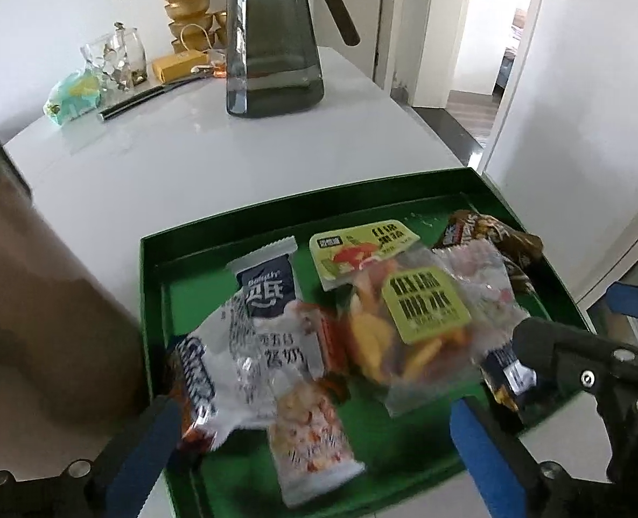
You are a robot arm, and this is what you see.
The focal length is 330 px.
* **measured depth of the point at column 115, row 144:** 37.4 cm
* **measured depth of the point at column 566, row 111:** 87.0 cm
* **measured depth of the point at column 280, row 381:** 16.9 cm
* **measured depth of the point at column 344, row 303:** 18.5 cm
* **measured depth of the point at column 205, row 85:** 47.2 cm
